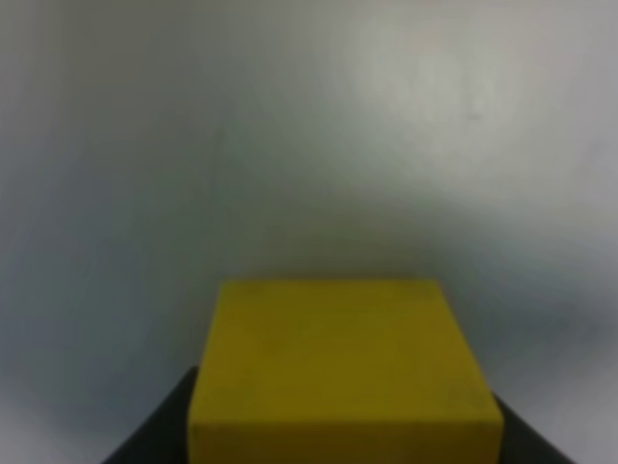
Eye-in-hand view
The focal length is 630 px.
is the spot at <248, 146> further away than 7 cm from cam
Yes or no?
Yes.
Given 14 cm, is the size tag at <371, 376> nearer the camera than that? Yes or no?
I can't tell, because I don't see any size tag.
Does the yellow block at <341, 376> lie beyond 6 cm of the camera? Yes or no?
Yes.
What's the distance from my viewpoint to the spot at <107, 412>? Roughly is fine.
13 cm.
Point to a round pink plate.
This photo doesn't show any round pink plate.
